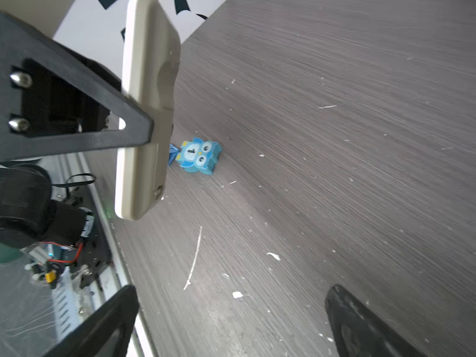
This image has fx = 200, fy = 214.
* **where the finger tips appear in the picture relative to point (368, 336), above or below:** Above.
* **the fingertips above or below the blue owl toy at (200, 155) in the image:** Below.
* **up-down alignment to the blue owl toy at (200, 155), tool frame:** 24 mm down.
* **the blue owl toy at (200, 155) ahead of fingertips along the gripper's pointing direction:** 242 mm.
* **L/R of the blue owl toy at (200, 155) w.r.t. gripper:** Left.
